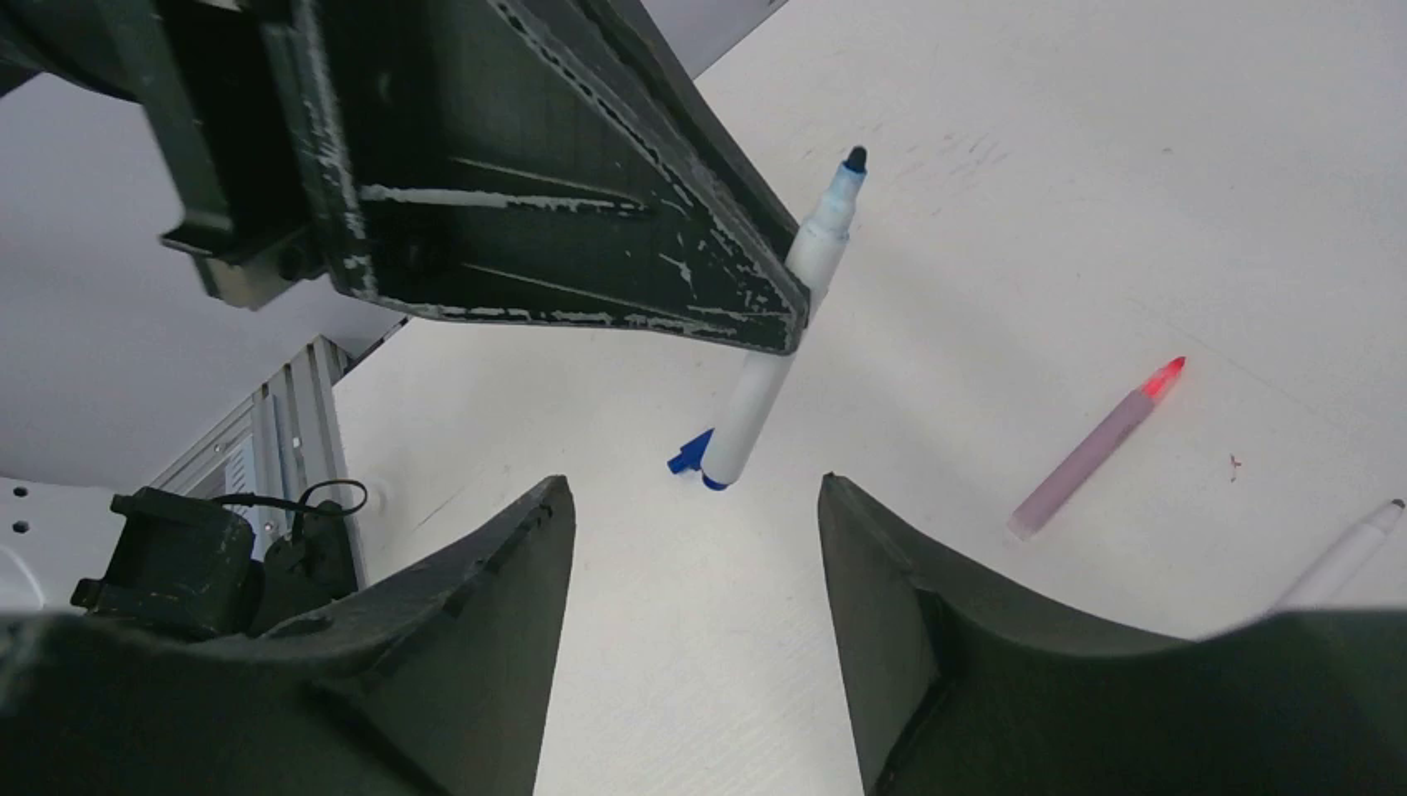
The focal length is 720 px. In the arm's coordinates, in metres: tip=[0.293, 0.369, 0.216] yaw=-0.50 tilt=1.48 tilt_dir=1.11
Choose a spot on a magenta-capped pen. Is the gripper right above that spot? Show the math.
Magenta-capped pen: pixel (1130, 413)
Where the gripper would land: (915, 684)
Offset right in the image ≈ 0.111 m
Offset up in the image ≈ 0.098 m
Image right, in the arm's axes = (cos(yaw), sin(yaw)) = (cos(-0.50), sin(-0.50)) = (0.878, -0.479)
Image up, in the arm's axes = (-sin(yaw), cos(yaw)) = (0.479, 0.878)
Move = offset right · image right + offset up · image up = 0.111 · (0.878, -0.479) + 0.098 · (0.479, 0.878) = (0.144, 0.033) m
Goal = tip + move = (0.293, 0.369) + (0.144, 0.033) = (0.437, 0.402) m
Length of the move = √(0.144² + 0.033²) = 0.148 m
Lined up (within 0.02 m)? 0.148 ≥ 0.02, so no
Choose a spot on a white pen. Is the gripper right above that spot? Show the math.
White pen: pixel (1356, 546)
Where the gripper would land: (915, 684)
Offset right in the image ≈ 0.162 m
Offset up in the image ≈ 0.031 m
Image right, in the arm's axes = (cos(yaw), sin(yaw)) = (cos(-0.50), sin(-0.50)) = (0.878, -0.479)
Image up, in the arm's axes = (-sin(yaw), cos(yaw)) = (0.479, 0.878)
Move = offset right · image right + offset up · image up = 0.162 · (0.878, -0.479) + 0.031 · (0.479, 0.878) = (0.157, -0.050) m
Goal = tip + move = (0.293, 0.369) + (0.157, -0.050) = (0.450, 0.319) m
Length of the move = √(0.157² + (-0.050)²) = 0.165 m
Lined up (within 0.02 m)? 0.165 ≥ 0.02, so no
